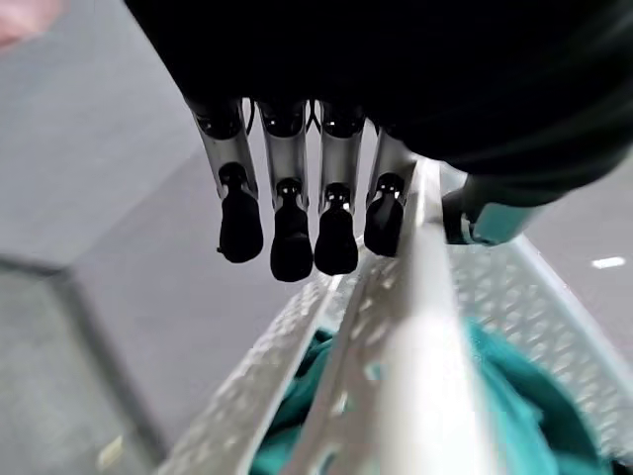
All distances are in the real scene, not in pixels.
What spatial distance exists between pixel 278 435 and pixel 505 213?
0.421 feet

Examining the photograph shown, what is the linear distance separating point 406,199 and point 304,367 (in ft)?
0.350

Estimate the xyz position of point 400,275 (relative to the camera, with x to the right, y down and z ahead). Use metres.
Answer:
(0.021, 0.005, 0.083)

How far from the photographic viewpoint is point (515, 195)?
0.244 ft

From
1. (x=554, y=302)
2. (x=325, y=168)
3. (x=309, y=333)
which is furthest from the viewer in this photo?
(x=554, y=302)

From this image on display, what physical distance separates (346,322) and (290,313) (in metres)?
0.084

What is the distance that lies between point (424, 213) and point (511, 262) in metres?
0.137

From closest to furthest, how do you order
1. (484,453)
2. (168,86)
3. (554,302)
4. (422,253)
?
(484,453)
(422,253)
(554,302)
(168,86)

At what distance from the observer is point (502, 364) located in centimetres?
17.4

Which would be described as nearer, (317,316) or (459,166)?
(459,166)

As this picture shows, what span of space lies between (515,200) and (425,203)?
0.093ft

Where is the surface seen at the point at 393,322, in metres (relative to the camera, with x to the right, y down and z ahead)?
(0.018, 0.016, 0.076)

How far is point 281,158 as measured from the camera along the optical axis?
10.1 cm

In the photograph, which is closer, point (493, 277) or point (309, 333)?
point (309, 333)

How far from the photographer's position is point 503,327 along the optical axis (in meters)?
0.212

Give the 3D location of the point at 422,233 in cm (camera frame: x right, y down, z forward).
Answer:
(3.0, -0.7, 9.1)

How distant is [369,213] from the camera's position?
0.345ft

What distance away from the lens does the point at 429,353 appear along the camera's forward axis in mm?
66

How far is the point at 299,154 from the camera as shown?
0.101 m

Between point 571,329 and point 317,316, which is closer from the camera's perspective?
point 317,316

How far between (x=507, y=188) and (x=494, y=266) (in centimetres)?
14.7

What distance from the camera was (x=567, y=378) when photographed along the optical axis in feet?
0.689

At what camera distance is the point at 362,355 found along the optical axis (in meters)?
0.079
